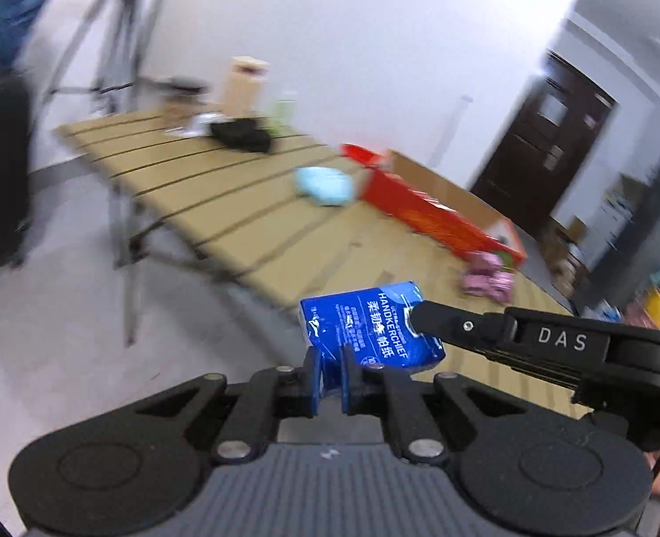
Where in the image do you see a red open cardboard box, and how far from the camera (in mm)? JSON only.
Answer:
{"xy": [423, 210], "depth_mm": 560}

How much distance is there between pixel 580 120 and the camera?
9.070 feet

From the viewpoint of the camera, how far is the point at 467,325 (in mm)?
172

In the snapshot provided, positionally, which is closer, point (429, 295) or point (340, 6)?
point (429, 295)

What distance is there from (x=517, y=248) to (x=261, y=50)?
6.672ft

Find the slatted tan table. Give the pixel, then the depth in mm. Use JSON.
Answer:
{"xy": [246, 210], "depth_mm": 412}

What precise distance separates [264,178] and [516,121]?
3.883 metres

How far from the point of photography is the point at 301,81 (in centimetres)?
178.9

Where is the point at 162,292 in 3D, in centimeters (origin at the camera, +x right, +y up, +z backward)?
(-47.9, -6.8, -85.7)

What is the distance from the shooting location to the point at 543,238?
3382 millimetres

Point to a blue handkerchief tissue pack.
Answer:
[370, 325]

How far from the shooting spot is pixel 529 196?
11.331ft

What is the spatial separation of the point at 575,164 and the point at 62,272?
4544 mm

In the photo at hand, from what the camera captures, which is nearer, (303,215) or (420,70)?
(303,215)

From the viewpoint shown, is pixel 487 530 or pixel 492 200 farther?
pixel 492 200

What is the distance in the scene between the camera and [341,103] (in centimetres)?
175.1

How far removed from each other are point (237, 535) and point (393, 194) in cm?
56.9

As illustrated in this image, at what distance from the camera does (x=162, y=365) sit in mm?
693

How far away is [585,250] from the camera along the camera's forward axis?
2.917m

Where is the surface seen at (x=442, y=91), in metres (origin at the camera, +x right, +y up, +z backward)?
(0.597, 0.940, -1.503)
